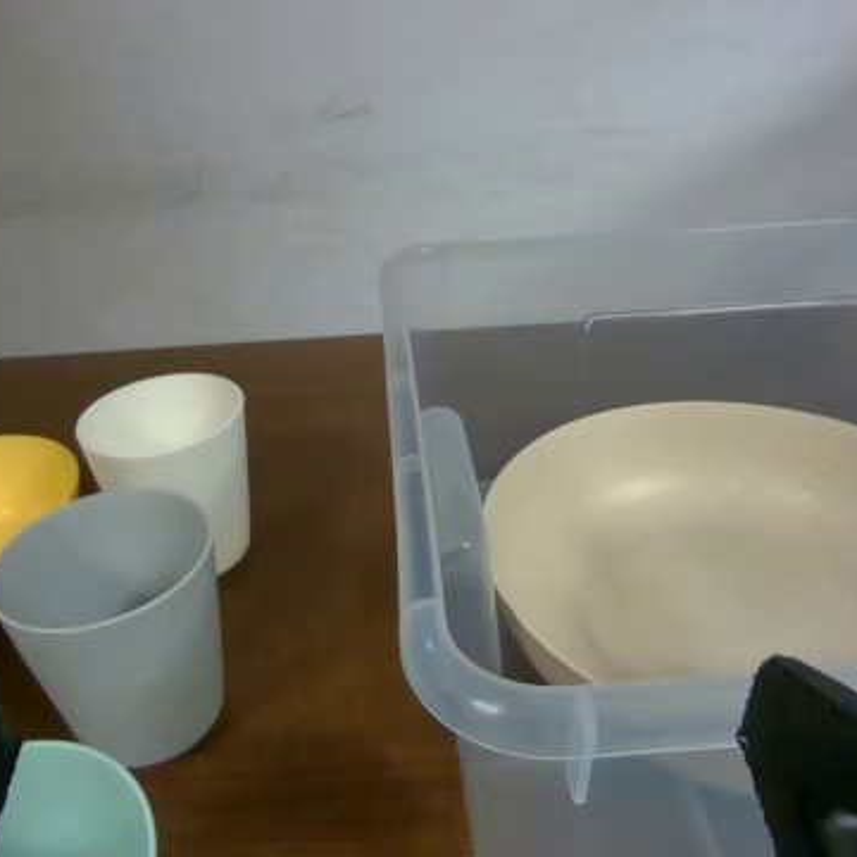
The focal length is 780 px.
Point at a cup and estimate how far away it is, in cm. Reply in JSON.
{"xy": [101, 584], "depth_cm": 29.9}
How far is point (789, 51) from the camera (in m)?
0.527
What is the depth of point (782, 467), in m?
0.352
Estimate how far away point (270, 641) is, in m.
0.341
